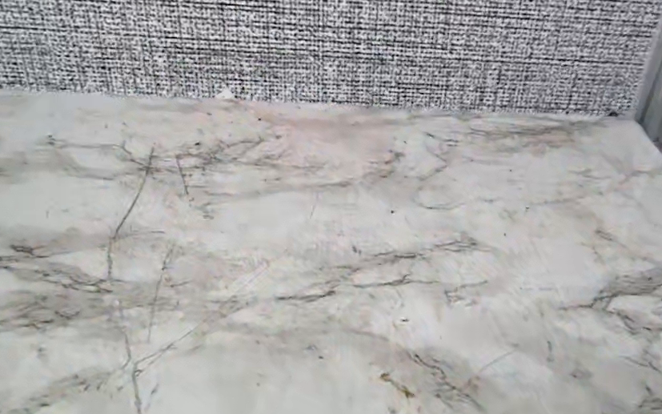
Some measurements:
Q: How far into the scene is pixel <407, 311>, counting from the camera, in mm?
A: 278
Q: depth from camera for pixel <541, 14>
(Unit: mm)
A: 457
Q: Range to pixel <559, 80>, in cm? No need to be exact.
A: 48
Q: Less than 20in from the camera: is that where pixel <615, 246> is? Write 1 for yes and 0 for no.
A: 1
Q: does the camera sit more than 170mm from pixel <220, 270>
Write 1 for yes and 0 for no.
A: 1
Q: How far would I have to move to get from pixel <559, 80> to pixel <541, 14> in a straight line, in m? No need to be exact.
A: 0.06
